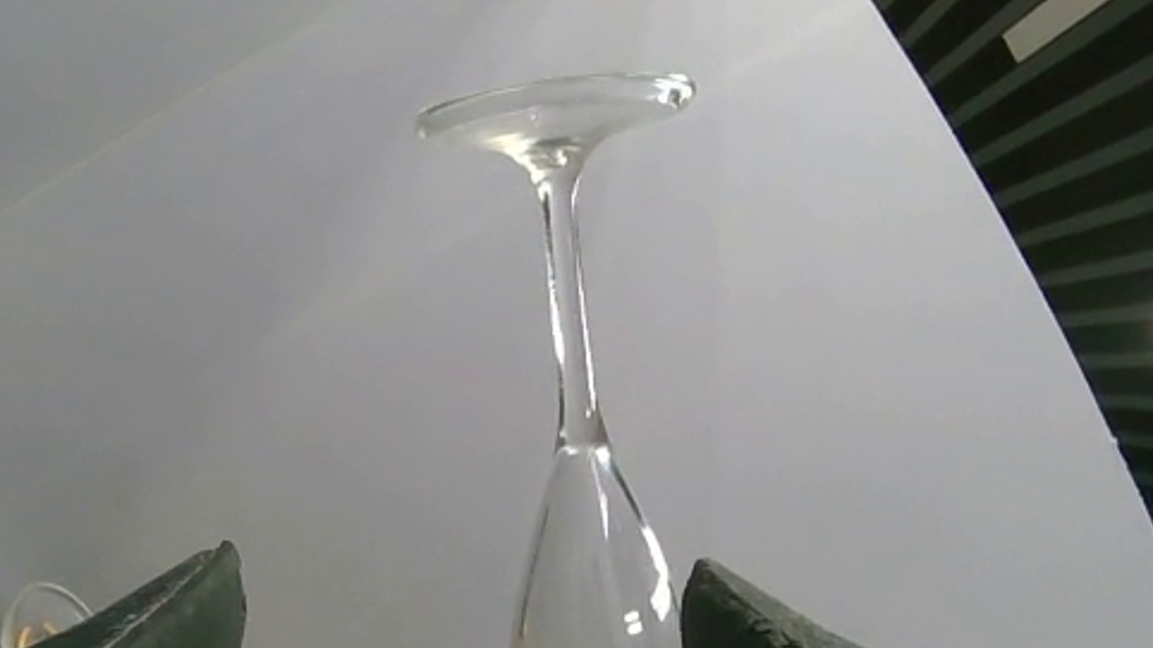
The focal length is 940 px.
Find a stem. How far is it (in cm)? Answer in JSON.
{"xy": [582, 429], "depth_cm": 23.6}
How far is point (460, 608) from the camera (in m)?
0.848
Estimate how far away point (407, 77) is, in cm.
83.0
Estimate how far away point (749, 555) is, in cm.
80.5
